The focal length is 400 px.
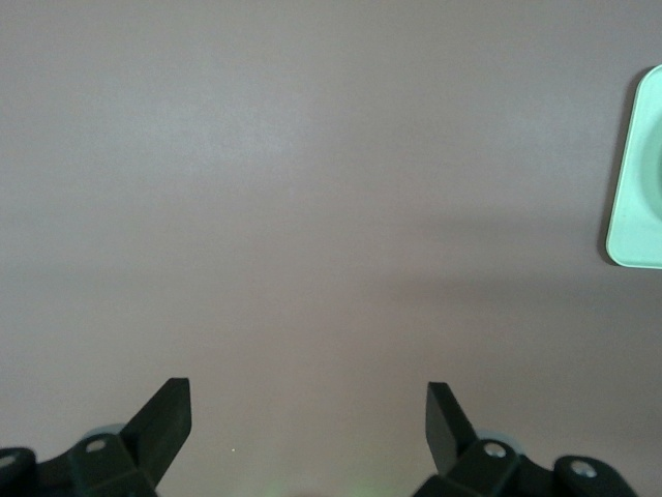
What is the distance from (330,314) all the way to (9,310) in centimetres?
50.6

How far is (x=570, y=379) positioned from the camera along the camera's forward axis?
60.3 cm

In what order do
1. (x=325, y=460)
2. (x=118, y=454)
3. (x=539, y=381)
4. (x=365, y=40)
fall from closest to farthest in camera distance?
(x=118, y=454), (x=365, y=40), (x=539, y=381), (x=325, y=460)

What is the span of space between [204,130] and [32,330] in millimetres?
425

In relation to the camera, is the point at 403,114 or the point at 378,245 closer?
the point at 403,114

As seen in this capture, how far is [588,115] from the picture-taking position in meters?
0.529

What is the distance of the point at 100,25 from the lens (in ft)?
1.758

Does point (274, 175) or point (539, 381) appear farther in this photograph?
point (539, 381)

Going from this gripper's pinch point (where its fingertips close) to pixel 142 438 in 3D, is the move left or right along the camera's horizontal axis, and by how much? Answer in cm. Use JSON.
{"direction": "left", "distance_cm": 4.5}

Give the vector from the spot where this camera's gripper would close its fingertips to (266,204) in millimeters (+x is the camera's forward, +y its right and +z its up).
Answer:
(409, -87, 131)

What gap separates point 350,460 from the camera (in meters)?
0.649

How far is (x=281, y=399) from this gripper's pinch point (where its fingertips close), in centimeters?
50.4

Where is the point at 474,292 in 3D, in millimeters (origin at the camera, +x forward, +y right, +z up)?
(584, 204, -58)

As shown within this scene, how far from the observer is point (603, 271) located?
1.867ft

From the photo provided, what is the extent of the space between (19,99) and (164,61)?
0.219 meters

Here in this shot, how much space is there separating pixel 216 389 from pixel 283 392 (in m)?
0.108

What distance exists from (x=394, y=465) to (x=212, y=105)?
0.616 metres

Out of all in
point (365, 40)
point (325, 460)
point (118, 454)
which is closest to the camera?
point (118, 454)

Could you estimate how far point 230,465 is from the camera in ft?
2.173

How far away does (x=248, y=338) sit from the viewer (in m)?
0.616

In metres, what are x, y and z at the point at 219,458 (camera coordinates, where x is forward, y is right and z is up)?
(0.661, -0.190, -0.340)

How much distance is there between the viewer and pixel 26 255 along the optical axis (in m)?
0.606

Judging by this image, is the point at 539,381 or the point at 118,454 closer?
the point at 118,454

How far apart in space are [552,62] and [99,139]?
0.627 meters

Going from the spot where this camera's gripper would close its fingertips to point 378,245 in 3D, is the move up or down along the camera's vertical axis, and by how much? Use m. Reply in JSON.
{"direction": "up", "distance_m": 0.072}

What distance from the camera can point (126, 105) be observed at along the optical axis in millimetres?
555

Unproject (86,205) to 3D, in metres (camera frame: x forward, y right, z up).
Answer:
(0.587, -0.366, 0.070)
